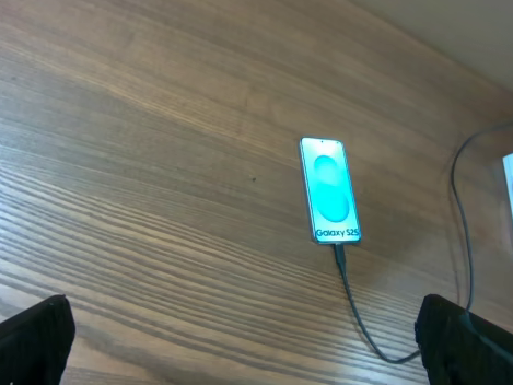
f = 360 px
Need to know how long the phone is before moving on. I need it in cm.
14.3
Please tell me the depth of the phone as seen from the camera. I need it in cm.
48.4
